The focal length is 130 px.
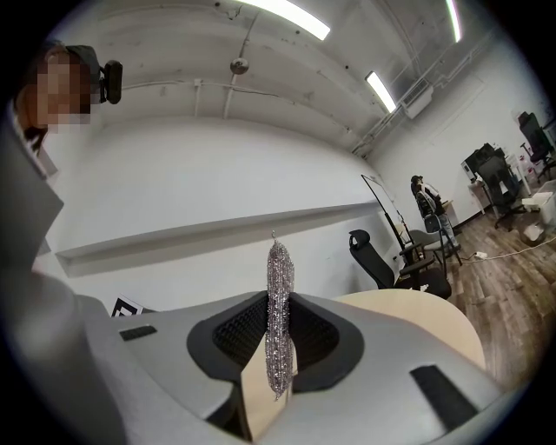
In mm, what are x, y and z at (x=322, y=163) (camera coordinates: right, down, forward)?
(698, -945, 1914)

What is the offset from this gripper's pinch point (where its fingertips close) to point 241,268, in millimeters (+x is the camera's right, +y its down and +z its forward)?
(-256, 268, 797)

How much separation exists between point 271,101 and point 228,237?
202.5cm

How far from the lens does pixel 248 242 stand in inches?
39.92

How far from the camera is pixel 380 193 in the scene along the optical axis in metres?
1.62

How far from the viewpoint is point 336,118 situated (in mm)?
2166

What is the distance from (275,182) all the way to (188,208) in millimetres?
797

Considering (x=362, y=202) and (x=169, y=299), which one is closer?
(x=169, y=299)

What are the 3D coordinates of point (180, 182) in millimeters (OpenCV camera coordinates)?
(-756, -320, 851)

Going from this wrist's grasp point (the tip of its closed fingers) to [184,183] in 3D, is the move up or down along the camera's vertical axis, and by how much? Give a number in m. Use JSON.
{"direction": "up", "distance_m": 0.358}

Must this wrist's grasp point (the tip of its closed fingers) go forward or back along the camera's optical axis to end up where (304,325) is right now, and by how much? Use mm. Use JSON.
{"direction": "back", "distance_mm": 32}

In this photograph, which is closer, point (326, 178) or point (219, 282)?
point (219, 282)

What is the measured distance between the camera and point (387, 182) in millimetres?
3028

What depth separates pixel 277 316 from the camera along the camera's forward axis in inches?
3.52

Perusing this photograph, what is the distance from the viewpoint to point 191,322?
0.162 feet

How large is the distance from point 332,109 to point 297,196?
222.4cm

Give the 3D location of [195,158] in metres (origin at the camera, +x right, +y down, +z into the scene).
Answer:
(-0.751, -0.592, 1.011)

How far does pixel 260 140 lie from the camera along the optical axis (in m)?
1.54

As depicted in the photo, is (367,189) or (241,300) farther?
(367,189)

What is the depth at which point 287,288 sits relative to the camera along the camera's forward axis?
0.322ft

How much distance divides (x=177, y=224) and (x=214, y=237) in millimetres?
279

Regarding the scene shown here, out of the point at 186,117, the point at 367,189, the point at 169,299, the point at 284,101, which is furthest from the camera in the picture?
the point at 367,189

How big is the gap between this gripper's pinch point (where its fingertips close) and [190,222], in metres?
0.86

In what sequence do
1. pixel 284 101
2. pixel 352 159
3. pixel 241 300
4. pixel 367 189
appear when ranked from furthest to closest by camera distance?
pixel 352 159, pixel 367 189, pixel 284 101, pixel 241 300

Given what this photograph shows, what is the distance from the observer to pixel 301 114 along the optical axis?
188.2 centimetres

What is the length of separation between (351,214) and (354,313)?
6.915 ft

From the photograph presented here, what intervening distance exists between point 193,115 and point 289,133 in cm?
154.9
